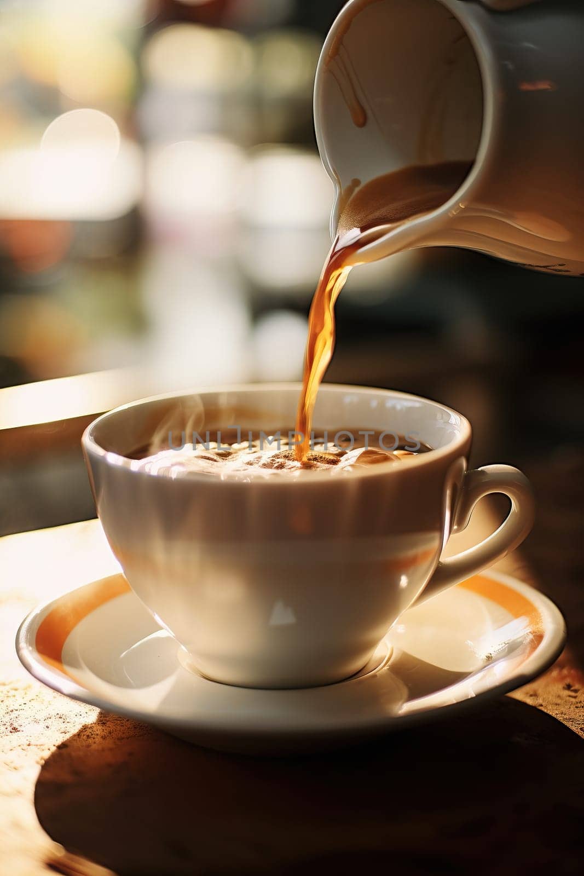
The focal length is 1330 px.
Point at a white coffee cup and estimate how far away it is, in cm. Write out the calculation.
Position in the image: (293, 531)
Endpoints: (110, 538), (531, 520)
Span in pixels = sqrt((531 - 110)^2 + (538 - 520)^2) = 421 px
Actual span ≈ 11.2 cm
Distance = focal length * actual span / span in pixels = 1330 * 11.2 / 421 = 35.4 cm
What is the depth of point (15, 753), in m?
0.345
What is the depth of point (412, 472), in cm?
34.5
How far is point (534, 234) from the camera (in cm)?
39.2
